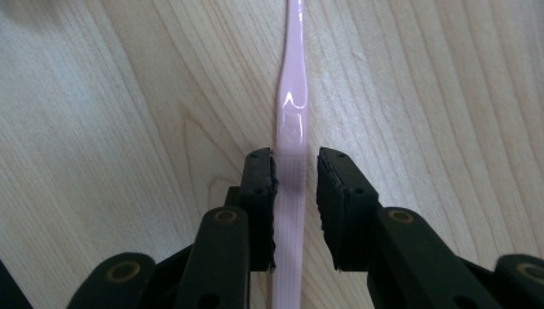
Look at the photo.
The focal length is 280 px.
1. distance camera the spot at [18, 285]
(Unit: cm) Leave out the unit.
12.2
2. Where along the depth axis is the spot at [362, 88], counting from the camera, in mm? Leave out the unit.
117
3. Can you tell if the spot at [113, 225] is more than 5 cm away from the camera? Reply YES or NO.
YES
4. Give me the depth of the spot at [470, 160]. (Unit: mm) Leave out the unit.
125
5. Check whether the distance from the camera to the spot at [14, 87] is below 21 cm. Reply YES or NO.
YES
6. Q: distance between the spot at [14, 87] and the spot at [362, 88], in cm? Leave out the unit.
13.9
